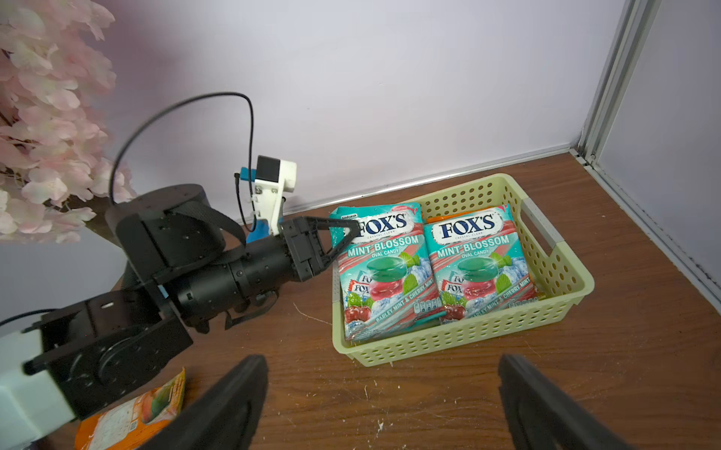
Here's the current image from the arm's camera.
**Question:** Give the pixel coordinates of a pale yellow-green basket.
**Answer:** (x=468, y=339)

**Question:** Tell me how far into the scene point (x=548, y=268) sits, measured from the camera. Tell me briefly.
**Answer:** Depth: 0.33 m.

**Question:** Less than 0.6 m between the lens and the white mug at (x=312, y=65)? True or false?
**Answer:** I can't find the white mug in this picture.

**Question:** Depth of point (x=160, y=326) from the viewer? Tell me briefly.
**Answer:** About 0.22 m from the camera.

